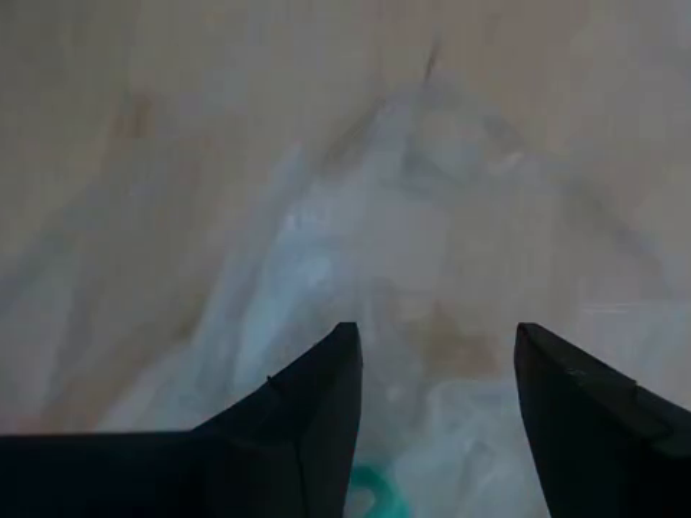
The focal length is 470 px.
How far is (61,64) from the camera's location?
0.604 ft

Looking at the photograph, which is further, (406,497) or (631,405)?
(406,497)

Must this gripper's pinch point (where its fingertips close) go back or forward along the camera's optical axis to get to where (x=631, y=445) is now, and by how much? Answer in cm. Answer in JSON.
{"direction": "back", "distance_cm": 5.1}

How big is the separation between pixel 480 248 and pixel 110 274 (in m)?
0.136

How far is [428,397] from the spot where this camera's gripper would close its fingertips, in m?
0.072

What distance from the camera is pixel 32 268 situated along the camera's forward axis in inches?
6.93

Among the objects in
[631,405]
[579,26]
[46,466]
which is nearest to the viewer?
[46,466]

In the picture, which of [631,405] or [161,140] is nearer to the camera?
[631,405]

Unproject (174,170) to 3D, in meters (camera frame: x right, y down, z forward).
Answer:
(-0.063, -0.033, 0.180)

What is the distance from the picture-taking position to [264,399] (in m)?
0.069

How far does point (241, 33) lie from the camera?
18.6 centimetres

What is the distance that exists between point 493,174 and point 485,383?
81mm

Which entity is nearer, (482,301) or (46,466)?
(46,466)

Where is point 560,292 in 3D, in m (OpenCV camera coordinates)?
(0.084, 0.013, 0.175)

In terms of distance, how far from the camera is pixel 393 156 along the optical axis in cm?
18.1

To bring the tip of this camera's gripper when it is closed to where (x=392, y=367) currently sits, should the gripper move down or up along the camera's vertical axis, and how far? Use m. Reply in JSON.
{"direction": "down", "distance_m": 0.021}

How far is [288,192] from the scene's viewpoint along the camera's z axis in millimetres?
179

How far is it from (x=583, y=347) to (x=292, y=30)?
168 millimetres

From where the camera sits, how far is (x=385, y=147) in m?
0.181

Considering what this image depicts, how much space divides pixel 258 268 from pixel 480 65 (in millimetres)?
119

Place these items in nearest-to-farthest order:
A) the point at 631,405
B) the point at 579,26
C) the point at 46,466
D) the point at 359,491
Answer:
the point at 46,466 → the point at 631,405 → the point at 359,491 → the point at 579,26

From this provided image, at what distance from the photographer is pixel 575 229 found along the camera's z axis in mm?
178

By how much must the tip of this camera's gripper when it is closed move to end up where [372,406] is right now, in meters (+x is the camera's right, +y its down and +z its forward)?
(-0.011, 0.035, 0.063)

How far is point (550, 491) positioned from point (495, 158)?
0.131m

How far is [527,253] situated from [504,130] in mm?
50

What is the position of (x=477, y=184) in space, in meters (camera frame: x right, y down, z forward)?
(0.052, -0.029, 0.179)

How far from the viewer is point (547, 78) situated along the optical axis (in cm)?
18.5
